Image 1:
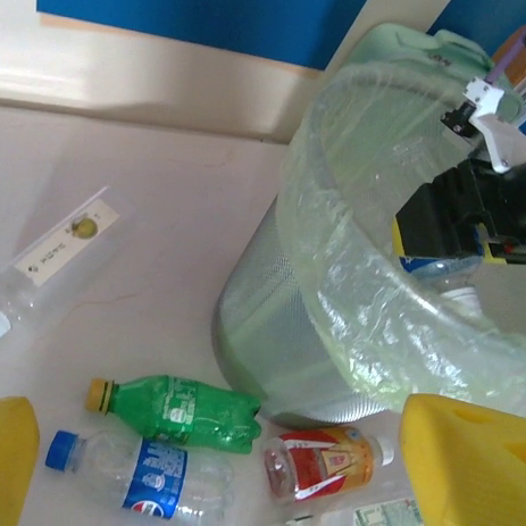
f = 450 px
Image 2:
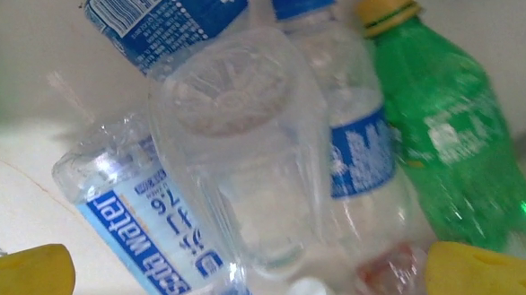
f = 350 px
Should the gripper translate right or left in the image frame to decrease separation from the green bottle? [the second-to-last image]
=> left
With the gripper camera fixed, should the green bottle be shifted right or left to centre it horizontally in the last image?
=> left
